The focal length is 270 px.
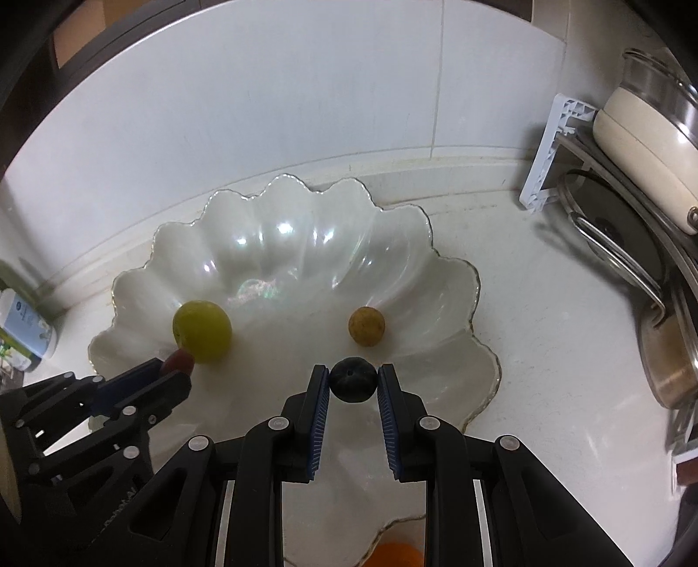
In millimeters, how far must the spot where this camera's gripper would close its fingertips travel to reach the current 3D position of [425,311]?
72

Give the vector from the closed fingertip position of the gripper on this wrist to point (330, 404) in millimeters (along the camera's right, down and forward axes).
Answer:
(-16, 36, 47)

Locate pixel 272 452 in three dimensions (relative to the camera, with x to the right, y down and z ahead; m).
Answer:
(-0.023, 0.043, 0.065)

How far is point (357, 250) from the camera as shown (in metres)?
0.216

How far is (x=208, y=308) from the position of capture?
17.5cm

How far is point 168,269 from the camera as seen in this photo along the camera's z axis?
0.202 metres

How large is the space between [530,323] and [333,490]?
0.214m

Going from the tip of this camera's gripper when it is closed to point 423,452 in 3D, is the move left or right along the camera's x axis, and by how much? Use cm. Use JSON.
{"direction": "right", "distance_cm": 2.0}

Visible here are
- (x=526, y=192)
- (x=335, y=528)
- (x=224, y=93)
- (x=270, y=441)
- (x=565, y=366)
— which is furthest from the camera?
(x=526, y=192)

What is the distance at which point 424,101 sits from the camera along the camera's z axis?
20.9cm

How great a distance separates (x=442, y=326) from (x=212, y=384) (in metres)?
0.175

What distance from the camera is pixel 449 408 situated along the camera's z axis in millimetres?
130

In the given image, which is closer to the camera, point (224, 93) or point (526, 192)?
point (224, 93)

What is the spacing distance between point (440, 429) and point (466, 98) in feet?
0.994

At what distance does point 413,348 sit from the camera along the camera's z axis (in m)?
0.177

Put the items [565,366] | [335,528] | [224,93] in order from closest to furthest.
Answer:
[335,528]
[224,93]
[565,366]

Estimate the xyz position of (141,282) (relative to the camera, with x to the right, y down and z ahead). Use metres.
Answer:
(-0.185, -0.015, 0.183)

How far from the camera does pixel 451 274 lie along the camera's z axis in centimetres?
16.2

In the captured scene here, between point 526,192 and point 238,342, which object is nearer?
point 238,342

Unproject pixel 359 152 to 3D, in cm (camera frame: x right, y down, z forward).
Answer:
(0.7, -15.2, 24.9)

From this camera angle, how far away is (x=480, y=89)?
7.76 inches

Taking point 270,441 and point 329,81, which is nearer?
point 270,441

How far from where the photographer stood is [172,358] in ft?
0.436

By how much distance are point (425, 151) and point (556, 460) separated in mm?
330

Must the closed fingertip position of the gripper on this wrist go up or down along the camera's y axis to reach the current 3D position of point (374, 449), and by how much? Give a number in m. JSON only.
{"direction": "down", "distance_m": 0.059}

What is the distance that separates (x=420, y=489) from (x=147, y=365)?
0.192 metres
